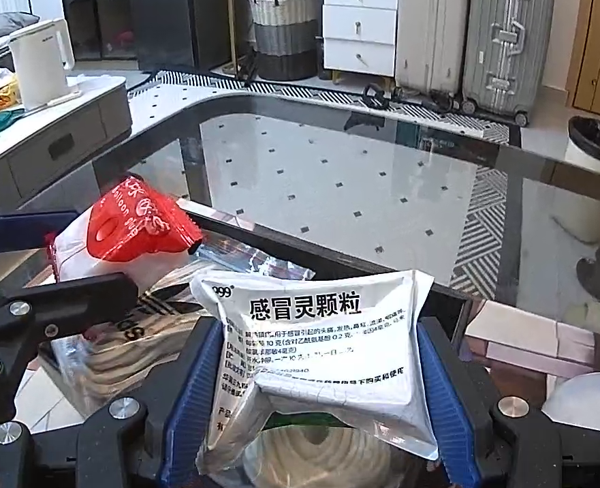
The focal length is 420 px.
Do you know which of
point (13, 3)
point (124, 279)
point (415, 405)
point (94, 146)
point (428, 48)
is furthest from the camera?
point (13, 3)

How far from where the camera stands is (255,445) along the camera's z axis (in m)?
0.121

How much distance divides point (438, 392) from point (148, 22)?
100.79 inches

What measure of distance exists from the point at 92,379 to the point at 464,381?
0.389 feet

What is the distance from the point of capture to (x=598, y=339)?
0.773 ft

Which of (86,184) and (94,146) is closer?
(86,184)

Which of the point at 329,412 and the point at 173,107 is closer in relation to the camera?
the point at 329,412

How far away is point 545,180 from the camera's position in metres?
0.417

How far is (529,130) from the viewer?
5.072 feet

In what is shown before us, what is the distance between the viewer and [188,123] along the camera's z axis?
54.5 centimetres

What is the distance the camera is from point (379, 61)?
68.76 inches

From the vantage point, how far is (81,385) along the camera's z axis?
12.8cm

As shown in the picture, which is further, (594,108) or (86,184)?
(594,108)

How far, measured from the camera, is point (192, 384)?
0.091m

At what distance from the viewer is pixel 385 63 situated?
1.741 metres

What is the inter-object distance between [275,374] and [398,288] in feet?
0.156

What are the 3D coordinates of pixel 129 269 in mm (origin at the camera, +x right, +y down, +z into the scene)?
(-65, 10, 150)

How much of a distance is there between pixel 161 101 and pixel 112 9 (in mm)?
1072

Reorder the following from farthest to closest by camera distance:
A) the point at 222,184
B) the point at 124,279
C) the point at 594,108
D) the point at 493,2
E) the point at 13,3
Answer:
the point at 13,3 → the point at 594,108 → the point at 493,2 → the point at 222,184 → the point at 124,279

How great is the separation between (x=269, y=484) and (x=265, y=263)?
11.7cm

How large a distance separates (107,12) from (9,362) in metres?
2.918

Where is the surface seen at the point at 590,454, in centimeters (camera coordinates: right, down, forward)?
(5.8, 4.4, 6.1)

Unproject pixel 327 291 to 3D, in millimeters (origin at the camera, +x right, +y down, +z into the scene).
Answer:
(9, 15, 134)
